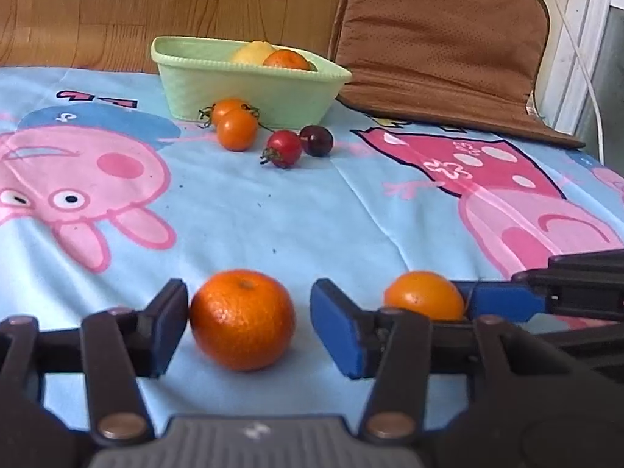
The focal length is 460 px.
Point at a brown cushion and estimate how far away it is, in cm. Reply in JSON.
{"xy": [436, 36], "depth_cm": 58.7}
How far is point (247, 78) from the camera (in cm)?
34.9
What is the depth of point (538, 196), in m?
0.335
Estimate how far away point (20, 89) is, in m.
0.396
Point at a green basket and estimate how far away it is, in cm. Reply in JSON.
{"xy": [199, 74], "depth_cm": 34.3}
